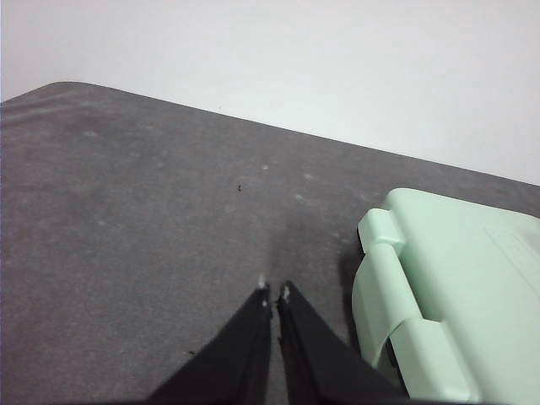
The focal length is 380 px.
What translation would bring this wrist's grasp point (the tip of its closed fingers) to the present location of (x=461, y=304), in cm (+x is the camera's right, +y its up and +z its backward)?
(10.5, -2.8, -9.8)

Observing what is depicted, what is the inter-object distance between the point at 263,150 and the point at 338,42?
22.7 centimetres

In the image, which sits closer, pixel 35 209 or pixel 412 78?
pixel 35 209

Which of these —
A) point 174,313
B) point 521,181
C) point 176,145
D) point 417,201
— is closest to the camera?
point 174,313

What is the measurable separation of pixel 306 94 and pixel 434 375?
0.572 meters

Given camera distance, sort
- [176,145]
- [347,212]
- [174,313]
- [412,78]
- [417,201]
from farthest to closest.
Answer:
[412,78]
[176,145]
[347,212]
[417,201]
[174,313]

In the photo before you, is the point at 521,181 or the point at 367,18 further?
the point at 521,181

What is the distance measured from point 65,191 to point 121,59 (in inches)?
14.44

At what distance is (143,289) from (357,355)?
0.805 feet

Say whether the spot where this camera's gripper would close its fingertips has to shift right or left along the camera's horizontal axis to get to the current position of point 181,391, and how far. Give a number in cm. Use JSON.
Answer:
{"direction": "left", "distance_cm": 1.8}

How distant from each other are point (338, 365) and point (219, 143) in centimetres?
52.6

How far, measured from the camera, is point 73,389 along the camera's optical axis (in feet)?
0.710

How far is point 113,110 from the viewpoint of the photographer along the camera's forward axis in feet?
1.947

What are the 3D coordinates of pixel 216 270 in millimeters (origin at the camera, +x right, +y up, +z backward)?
(-52, -58, -329)

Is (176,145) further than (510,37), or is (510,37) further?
(510,37)

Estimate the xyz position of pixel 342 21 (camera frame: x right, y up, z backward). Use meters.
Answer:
(0.108, 0.294, -0.624)

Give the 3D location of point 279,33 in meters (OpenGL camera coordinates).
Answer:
(0.005, 0.279, -0.633)

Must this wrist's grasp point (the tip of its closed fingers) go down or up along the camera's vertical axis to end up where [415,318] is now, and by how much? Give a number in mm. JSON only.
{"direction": "down", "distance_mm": 35}

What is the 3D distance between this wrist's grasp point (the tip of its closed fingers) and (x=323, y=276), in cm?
24.1

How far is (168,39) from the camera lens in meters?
0.640

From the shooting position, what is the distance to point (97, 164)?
44.0 cm

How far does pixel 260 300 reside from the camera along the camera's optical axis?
104mm

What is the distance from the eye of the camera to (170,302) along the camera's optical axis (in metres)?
0.287

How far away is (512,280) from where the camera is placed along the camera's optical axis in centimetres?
25.3

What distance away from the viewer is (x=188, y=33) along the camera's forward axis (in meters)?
0.636

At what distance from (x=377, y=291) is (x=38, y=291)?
0.234 m

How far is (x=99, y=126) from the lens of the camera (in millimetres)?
531
